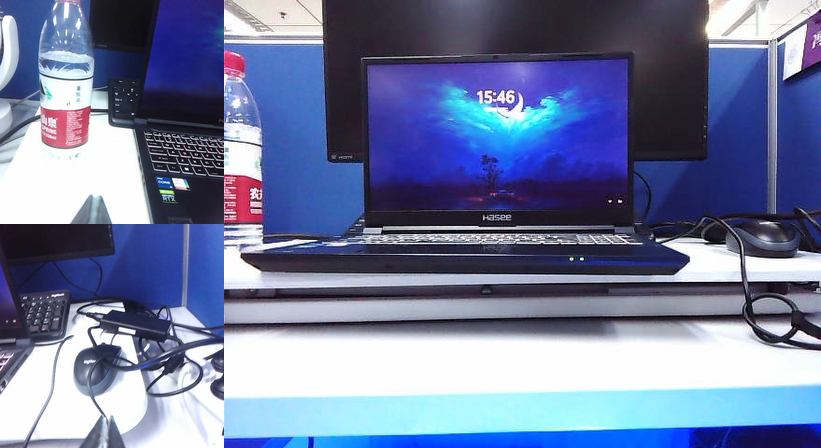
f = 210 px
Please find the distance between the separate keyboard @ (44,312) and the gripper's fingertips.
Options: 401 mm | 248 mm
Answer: 401 mm
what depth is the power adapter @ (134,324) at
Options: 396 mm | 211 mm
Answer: 396 mm
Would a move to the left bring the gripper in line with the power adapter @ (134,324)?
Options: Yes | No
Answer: No
